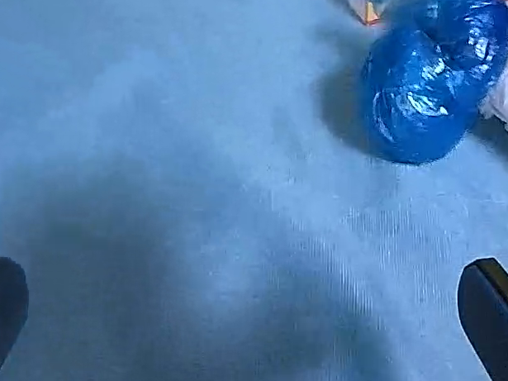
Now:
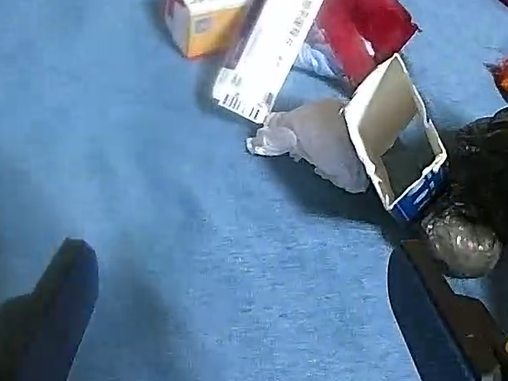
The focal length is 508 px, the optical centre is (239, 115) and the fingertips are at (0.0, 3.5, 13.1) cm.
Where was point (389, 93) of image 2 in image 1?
out of view
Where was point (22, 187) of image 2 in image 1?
[203, 152]
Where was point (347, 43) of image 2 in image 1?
out of view
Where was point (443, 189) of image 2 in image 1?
out of view
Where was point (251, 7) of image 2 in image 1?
out of view
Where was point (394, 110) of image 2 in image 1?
out of view
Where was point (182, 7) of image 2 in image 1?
out of view
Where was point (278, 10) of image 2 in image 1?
out of view
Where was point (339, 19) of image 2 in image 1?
out of view
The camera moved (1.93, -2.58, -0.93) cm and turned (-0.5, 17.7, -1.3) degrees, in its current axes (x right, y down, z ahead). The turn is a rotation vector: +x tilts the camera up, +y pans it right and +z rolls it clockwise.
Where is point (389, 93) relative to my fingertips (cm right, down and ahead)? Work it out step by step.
Same point in image 1: out of view, so can't triangulate
Depth by eye ≈ 25.3 cm
Right of the camera ≈ 7.7 cm
Down from the camera ≈ -1.1 cm
From the fingertips = (right, down, depth) - fingertips = (7.7, -1.1, 25.3) - (0.0, 3.5, 13.1) = (7.7, -4.6, 12.2) cm
Between the fingers? no
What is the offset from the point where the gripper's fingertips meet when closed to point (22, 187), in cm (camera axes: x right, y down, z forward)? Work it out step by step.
Same point in image 1: (203, 152)
Lens distortion: too large to triangulate
Depth by eye ≈ 27.2 cm
Right of the camera ≈ -12.5 cm
Down from the camera ≈ 4.1 cm
From the fingertips = (right, down, depth) - fingertips = (-12.5, 4.1, 27.2) - (0.0, 3.5, 13.1) = (-12.5, 0.6, 14.1) cm
Between the fingers? no
